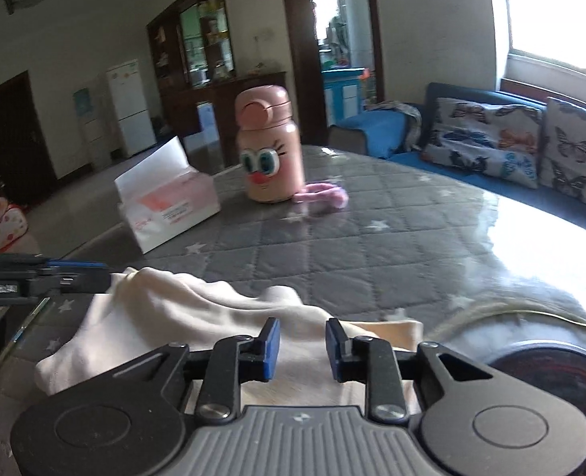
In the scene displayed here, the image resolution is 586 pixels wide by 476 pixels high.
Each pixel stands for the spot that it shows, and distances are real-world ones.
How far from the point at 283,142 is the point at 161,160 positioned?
16.4 centimetres

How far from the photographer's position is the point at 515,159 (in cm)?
110.4

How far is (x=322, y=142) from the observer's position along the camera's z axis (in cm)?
272.3

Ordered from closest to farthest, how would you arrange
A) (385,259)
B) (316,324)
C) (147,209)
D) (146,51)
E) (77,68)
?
1. (316,324)
2. (385,259)
3. (147,209)
4. (77,68)
5. (146,51)

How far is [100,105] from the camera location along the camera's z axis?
351.8 centimetres

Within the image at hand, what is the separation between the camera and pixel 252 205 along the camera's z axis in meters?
0.406

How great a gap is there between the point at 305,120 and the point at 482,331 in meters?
2.598

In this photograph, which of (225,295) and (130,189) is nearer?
(225,295)

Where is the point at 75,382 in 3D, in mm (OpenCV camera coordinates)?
(-171, 110, 165)

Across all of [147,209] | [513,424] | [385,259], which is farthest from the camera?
[147,209]

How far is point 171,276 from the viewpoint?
0.232 m

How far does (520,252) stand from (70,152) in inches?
199.03

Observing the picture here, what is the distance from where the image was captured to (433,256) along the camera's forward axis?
0.273m

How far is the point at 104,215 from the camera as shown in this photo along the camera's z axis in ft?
8.844

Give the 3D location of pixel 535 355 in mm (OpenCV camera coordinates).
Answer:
(188, 88, 160)

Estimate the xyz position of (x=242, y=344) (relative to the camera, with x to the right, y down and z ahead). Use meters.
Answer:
(-0.016, 0.034, 0.091)

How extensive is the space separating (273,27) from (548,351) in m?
2.850

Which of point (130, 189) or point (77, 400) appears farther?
point (130, 189)

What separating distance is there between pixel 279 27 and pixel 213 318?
2.715 meters

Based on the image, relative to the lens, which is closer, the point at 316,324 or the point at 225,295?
the point at 316,324

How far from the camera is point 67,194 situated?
3478 mm

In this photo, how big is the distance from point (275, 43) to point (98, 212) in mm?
2520

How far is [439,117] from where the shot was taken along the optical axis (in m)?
1.413
